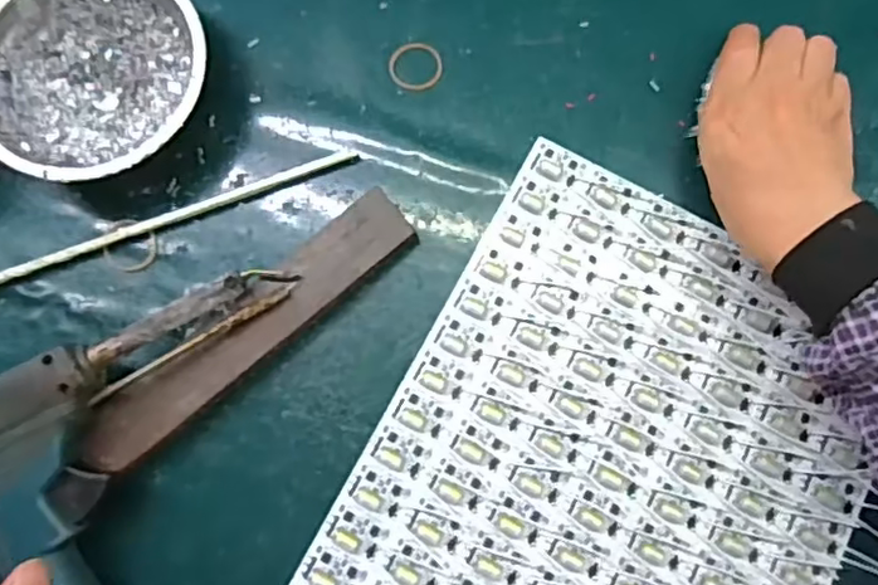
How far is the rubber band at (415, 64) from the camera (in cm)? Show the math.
Edges: (387, 67), (444, 67)
True span ≈ 3.4 cm
Apparent span = 444 - 387 = 57 px
Focal length ≈ 730 px
Distance from the camera = focal length · true span / apparent span = 730 · 3.4 / 57 = 43.5 cm
